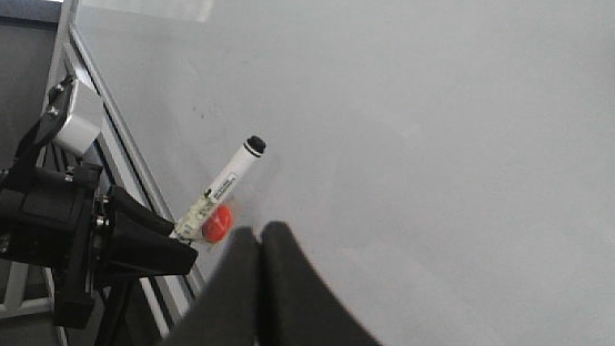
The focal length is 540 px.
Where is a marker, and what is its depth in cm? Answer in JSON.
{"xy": [189, 226], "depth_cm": 39.0}
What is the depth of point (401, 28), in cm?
31.6
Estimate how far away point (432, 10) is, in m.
0.30
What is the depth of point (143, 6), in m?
0.66
